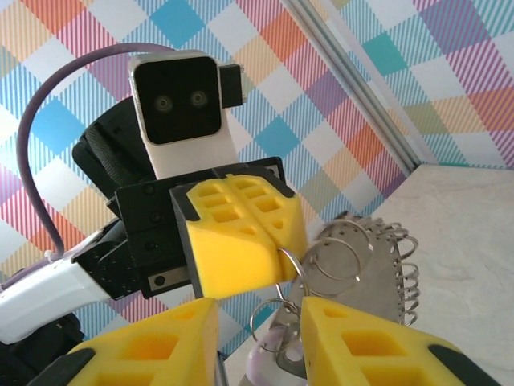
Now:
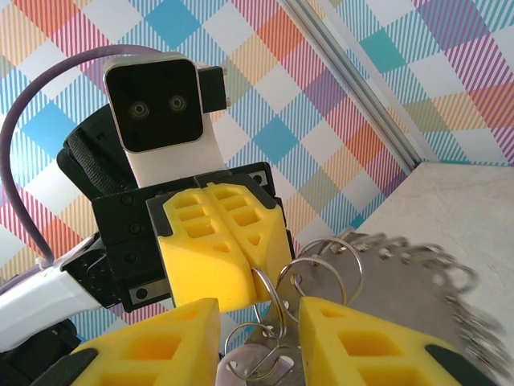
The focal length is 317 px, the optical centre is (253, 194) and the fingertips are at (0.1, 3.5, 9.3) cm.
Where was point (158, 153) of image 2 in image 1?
[178, 146]
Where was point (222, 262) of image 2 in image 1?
[249, 243]
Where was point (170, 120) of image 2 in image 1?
[190, 114]
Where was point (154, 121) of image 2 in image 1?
[175, 115]
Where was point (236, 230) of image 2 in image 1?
[259, 215]
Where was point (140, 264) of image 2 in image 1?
[160, 252]
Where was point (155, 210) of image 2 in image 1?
[179, 198]
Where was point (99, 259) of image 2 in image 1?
[110, 251]
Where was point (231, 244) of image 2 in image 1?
[256, 227]
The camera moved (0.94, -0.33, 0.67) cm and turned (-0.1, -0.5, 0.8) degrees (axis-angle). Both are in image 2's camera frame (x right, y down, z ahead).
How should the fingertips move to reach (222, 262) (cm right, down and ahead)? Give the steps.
Same point in image 1: (249, 243)
Lens distortion: small
Corrected for the turn = (249, 243) rotated by (0.1, 0.5, -0.8) degrees = (252, 242)
Disparity in x = 252 - 222 = 30 px
Pixels from centre = 252 - 253 = -1 px
Depth = (focal length · move right - pixels from centre · move ahead) / disparity = (317 · 0.94 - (-1) · 0.67) / 30 = (297.98 - (-0.67)) / 30 = 298.65 / 30 = 10.0 cm
Right of the camera = (x - centre x) · depth / focal length = (222 - 253) · 10.0 / 317 = -1.0 cm
Down from the camera = (y - centre y) · depth / focal length = (262 - 194) · 10.0 / 317 = 2.1 cm
Offset = (right, down, depth) - fingertips = (-1.0, 2.1, 10.0) - (0.1, 3.5, 9.3) = (-1.1, -1.4, 0.7) cm
Between the fingers? maybe
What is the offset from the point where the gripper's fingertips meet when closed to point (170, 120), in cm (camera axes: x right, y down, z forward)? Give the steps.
Same point in image 1: (190, 114)
Lens distortion: small
Corrected for the turn = (190, 114) rotated by (0.1, 0.5, -0.8) degrees = (192, 114)
Disparity in x = 192 - 170 = 22 px
Pixels from centre = 192 - 253 = -61 px
Depth = (focal length · move right - pixels from centre · move ahead) / disparity = (317 · 0.94 - (-61) · 0.67) / 22 = (297.98 - (-40.87)) / 22 = 338.85 / 22 = 15.4 cm
Right of the camera = (x - centre x) · depth / focal length = (170 - 253) · 15.4 / 317 = -4.0 cm
Down from the camera = (y - centre y) · depth / focal length = (120 - 194) · 15.4 / 317 = -3.6 cm
Offset = (right, down, depth) - fingertips = (-4.0, -3.6, 15.4) - (0.1, 3.5, 9.3) = (-4.1, -7.1, 6.1) cm
Between the fingers? no
